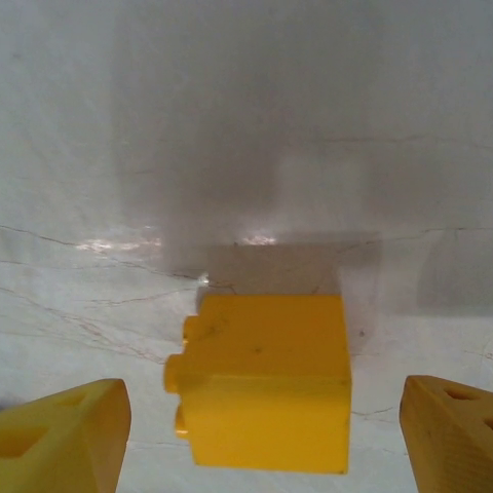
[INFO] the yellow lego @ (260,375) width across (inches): 1.7
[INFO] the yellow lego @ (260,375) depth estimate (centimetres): 8.7
